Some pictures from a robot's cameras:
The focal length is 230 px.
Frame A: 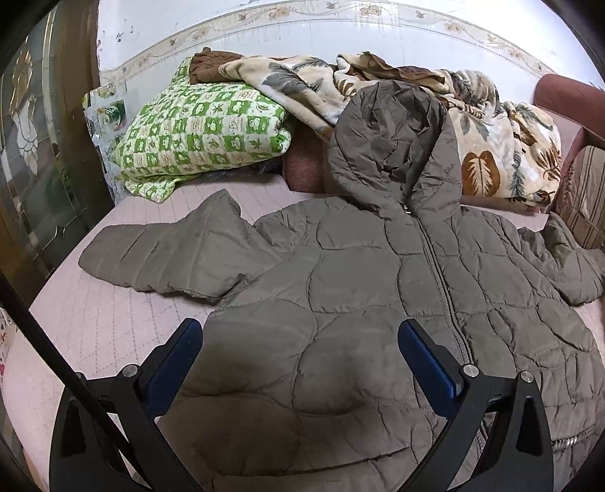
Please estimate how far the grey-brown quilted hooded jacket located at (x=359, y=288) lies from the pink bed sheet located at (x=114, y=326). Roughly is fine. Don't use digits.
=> twelve inches
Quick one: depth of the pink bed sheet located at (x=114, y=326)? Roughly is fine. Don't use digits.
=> nine inches
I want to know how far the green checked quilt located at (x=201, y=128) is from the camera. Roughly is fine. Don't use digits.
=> sixteen inches
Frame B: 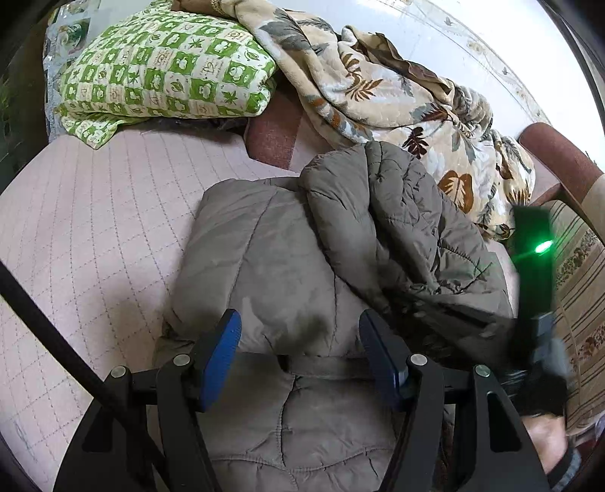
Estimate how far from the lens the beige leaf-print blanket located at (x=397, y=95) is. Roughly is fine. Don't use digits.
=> fifteen inches
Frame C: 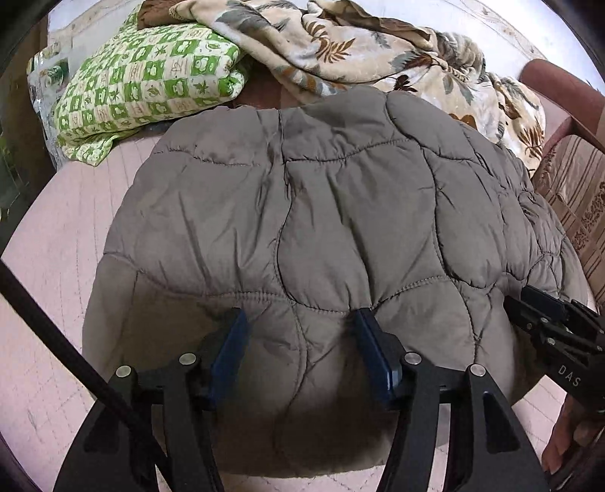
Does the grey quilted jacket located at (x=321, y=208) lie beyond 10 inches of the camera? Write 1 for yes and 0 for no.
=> 0
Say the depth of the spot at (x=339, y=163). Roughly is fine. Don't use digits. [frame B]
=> nine inches
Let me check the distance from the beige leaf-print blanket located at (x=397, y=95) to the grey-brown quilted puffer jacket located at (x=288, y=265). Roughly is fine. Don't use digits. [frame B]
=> seventeen inches
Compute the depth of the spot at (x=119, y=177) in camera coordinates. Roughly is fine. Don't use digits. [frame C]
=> eleven inches
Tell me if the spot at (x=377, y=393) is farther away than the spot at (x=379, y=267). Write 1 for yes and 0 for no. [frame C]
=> 0
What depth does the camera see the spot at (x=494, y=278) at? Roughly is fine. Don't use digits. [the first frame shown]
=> nine inches
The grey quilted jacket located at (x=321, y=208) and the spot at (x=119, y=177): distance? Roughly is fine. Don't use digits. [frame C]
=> fourteen inches
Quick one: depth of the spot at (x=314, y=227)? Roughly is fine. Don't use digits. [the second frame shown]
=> eight inches
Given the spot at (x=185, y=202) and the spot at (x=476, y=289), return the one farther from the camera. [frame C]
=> the spot at (x=185, y=202)
